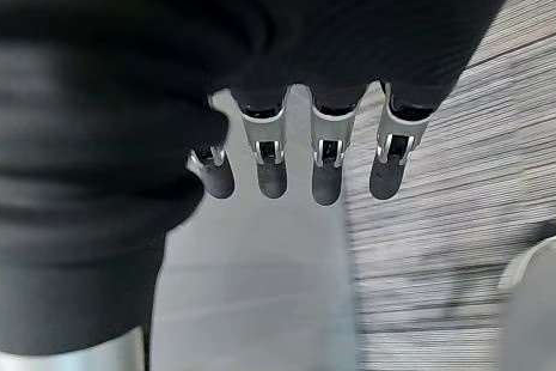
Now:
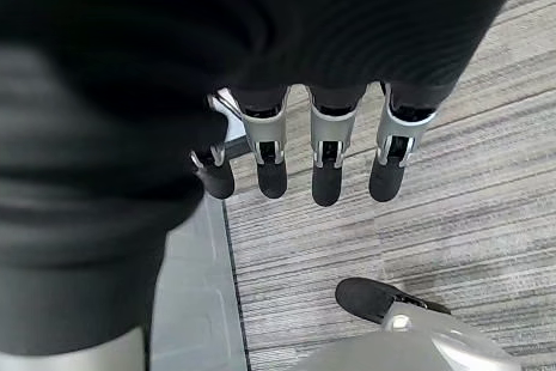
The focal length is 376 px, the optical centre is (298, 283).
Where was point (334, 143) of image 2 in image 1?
on the gripper
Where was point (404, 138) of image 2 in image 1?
on the gripper
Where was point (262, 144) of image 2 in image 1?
on the gripper
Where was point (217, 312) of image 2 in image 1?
[334, 244]
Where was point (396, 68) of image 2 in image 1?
on the gripper
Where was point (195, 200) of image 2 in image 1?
on the gripper
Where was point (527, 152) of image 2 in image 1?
out of view
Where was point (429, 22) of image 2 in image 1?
on the gripper
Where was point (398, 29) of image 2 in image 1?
on the gripper
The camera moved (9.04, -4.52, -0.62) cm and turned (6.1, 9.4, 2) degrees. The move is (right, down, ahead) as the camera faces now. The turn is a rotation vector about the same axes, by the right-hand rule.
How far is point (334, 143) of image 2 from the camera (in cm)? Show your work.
Same point in image 1: it moves with the camera, so can't triangulate
Depth by eye ≈ 16.7 cm
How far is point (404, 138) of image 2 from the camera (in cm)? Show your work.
Same point in image 1: it moves with the camera, so can't triangulate
Depth by eye ≈ 15.1 cm
